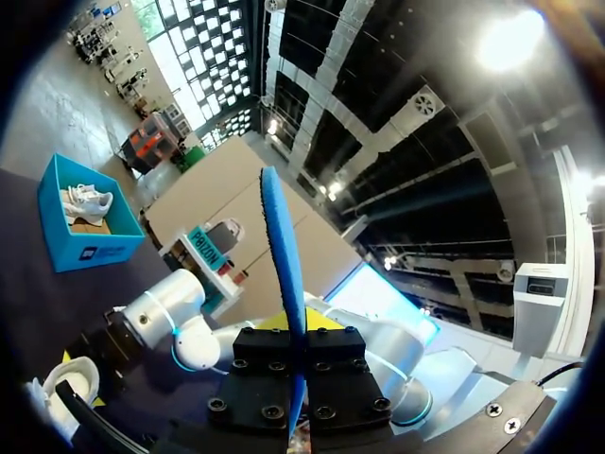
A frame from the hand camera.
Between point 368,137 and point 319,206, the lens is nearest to point 368,137.
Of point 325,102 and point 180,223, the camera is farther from point 325,102.
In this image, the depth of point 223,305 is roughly 1.54 m.
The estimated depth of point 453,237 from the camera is 4.17 m.
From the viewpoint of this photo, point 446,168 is 3.30 m away.
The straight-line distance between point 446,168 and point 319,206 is 5.45 m.
